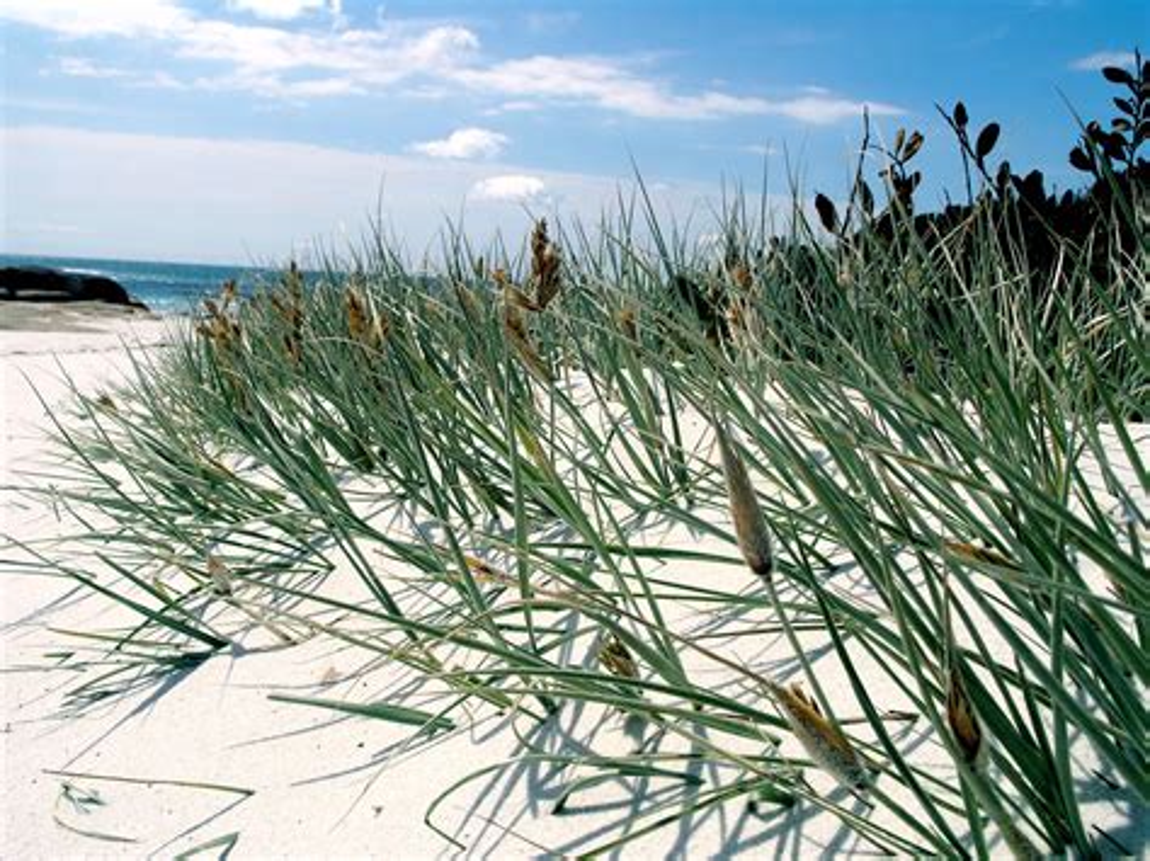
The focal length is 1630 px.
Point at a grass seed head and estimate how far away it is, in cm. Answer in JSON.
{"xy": [746, 510], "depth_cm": 119.7}
